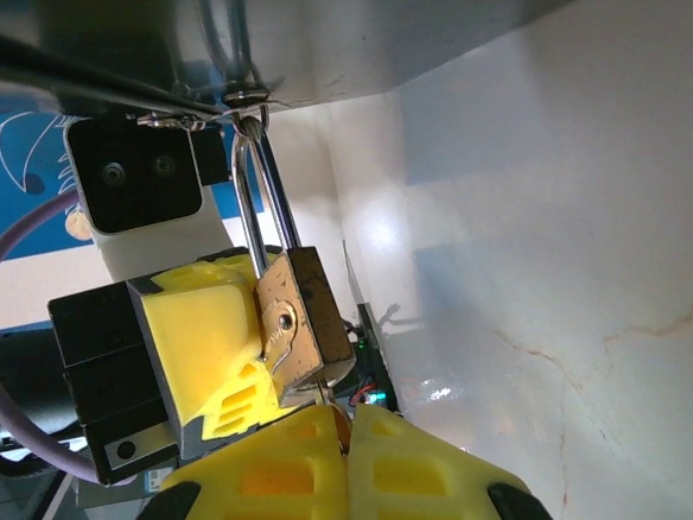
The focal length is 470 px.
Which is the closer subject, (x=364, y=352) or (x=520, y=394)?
(x=520, y=394)

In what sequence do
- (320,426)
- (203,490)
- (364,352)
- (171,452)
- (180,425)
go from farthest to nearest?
(364,352) > (171,452) > (180,425) > (320,426) > (203,490)

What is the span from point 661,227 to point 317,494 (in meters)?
0.057

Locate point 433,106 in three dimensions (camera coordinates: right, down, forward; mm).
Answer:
(28, -49, 150)

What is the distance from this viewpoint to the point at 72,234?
776mm

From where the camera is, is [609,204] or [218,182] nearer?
[609,204]

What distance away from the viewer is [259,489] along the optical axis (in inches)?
2.85

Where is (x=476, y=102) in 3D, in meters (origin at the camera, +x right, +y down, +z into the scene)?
(0.032, -0.039, 0.114)

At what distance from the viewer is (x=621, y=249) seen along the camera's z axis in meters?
0.070

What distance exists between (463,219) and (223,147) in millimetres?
102

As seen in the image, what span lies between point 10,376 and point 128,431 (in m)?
0.087

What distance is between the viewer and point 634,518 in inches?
3.15

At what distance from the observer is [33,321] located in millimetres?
837

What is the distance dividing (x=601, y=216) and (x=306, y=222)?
74.5cm

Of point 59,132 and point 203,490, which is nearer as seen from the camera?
point 203,490

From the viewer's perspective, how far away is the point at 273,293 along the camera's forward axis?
99mm

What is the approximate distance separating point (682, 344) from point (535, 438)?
2.60 inches

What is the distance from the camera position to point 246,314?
0.340 feet

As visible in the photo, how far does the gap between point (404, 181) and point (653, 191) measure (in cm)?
16.1

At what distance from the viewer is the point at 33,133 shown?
0.709 metres

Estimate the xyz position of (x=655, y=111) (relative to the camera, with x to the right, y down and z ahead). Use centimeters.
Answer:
(3.8, -1.9, 5.8)

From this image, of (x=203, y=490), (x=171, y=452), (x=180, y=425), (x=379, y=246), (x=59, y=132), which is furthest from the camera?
(x=59, y=132)

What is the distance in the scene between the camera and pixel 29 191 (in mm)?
742
